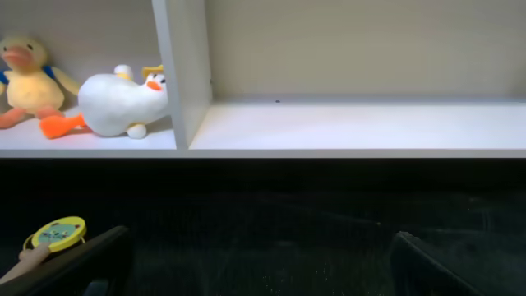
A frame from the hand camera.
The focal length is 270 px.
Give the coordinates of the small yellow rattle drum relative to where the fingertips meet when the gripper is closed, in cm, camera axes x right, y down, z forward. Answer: (-21.7, 6.0, 19.2)
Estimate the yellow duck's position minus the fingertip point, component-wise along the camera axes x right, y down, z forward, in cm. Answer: (-32.3, -10.9, 28.3)
